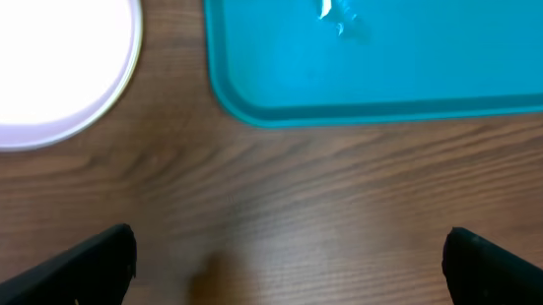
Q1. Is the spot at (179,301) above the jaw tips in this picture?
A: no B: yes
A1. A

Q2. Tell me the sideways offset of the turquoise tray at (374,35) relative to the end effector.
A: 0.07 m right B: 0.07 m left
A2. A

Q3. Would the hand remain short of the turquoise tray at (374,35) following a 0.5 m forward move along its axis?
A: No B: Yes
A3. A

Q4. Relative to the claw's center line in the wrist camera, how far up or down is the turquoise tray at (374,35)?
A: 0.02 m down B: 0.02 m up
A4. B

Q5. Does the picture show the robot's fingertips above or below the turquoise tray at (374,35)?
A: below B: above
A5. A

